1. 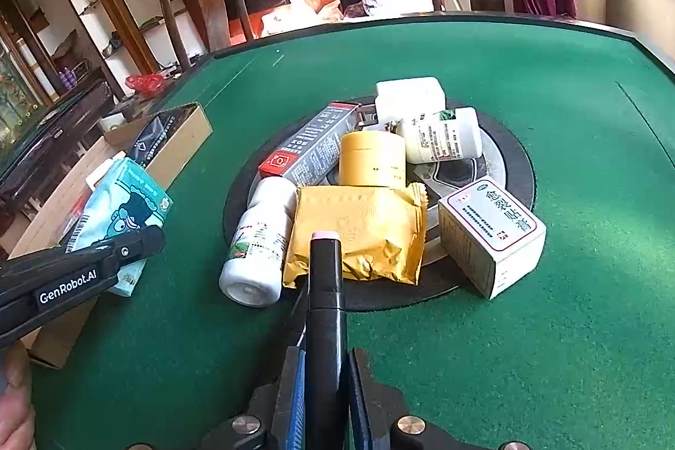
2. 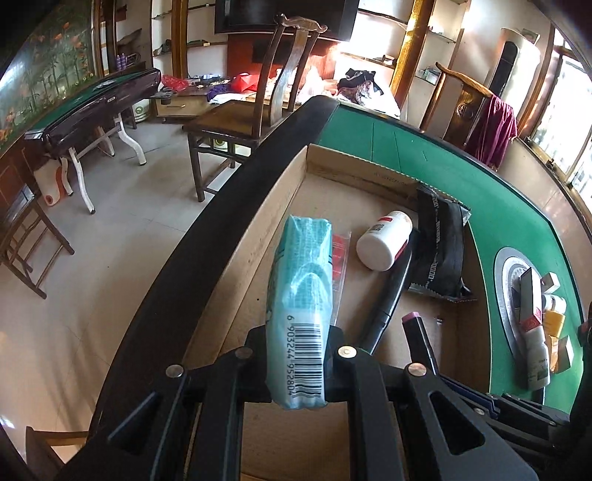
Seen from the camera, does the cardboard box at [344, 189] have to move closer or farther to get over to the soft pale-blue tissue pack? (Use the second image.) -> Closer
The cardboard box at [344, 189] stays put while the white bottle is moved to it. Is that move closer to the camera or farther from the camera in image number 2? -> Farther
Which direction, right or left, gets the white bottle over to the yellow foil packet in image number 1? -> Right
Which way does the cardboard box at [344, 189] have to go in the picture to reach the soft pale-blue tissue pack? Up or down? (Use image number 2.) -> Down
